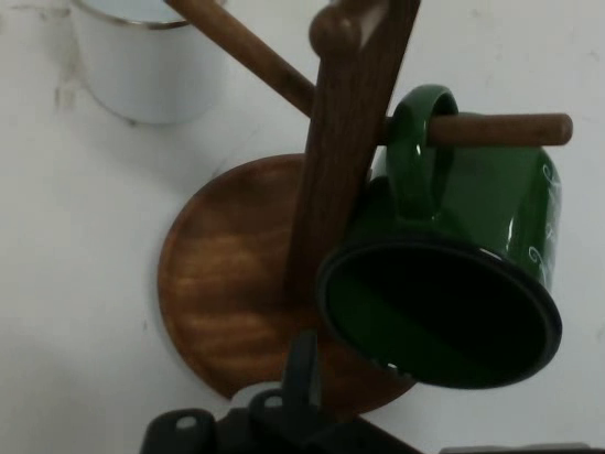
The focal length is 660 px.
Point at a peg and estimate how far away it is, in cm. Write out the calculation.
Position in the image: (495, 129)
Opposite edges: (430, 130), (572, 129)
Apparent span = √((572 - 430)² + (130 - 129)²) = 142 px
Real span ≈ 4.3 cm
Depth = focal length × real span / apparent span = 660 × 4.3 / 142 = 20.0 cm
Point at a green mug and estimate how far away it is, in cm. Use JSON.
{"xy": [484, 220], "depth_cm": 22.1}
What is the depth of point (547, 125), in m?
0.20
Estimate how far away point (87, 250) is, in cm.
32.3
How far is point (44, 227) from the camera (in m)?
0.32
